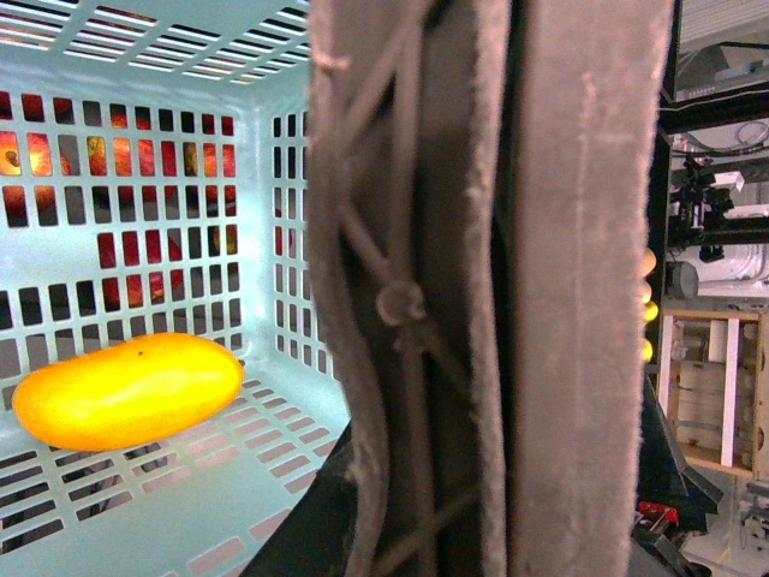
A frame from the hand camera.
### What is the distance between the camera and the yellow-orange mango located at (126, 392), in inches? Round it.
10 inches.

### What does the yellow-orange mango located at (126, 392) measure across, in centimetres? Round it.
6 centimetres.

